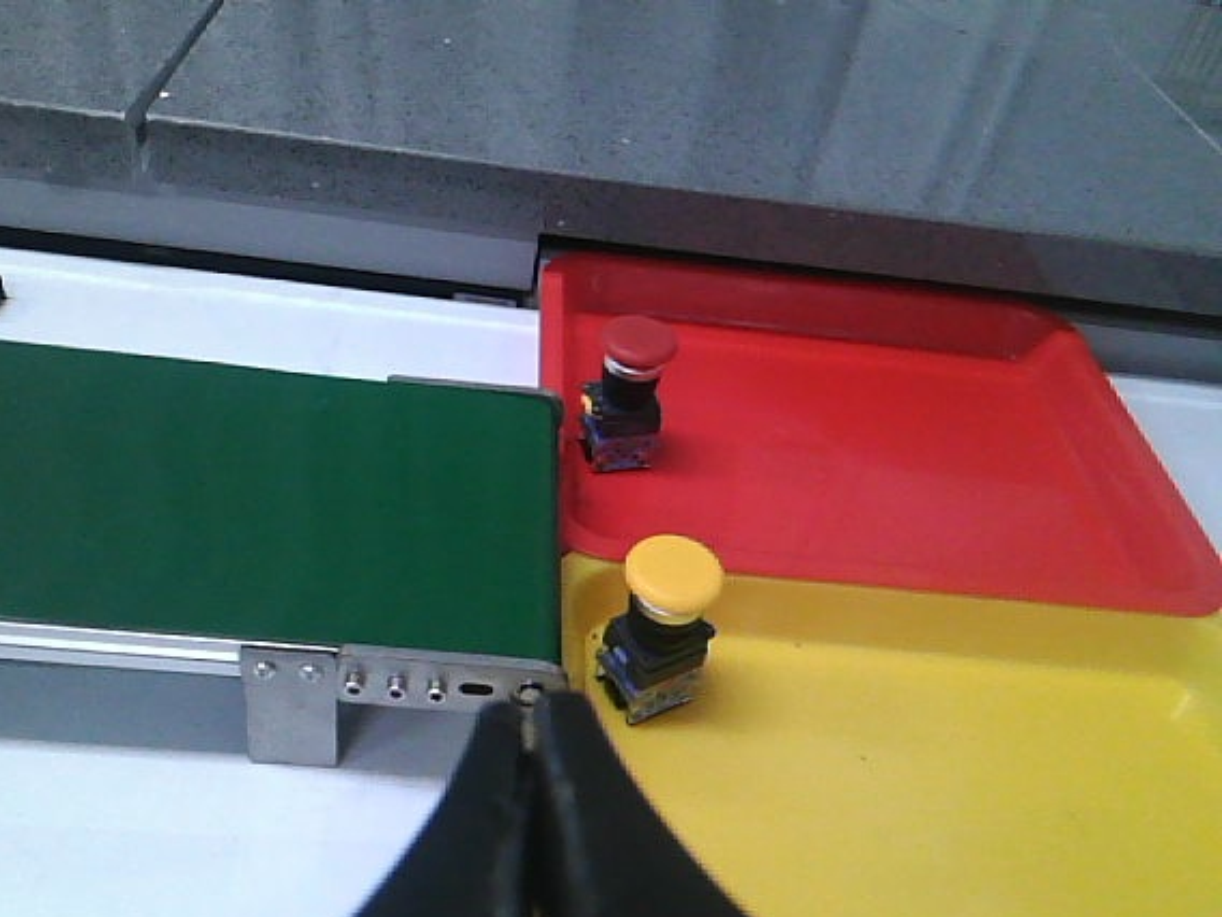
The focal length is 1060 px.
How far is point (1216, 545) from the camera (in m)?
0.558
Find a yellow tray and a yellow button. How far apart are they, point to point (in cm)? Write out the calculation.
Yellow tray: at (951, 795), depth ~ 42.6 cm
Yellow button: at (674, 575), depth ~ 39.6 cm
Offset across the image ~ 14.5 cm
Depth offset = 42.6 - 39.6 = 3.0 cm
Straight-line distance = sqrt(offset across the image**2 + depth offset**2) = sqrt(14.5**2 + 3.0**2) = 14.8 cm
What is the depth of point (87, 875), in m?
0.368
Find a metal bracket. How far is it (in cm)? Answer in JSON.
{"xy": [297, 687], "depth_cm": 37.3}
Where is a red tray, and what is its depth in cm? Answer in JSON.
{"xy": [865, 431], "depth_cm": 59.3}
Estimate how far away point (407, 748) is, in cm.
41.9
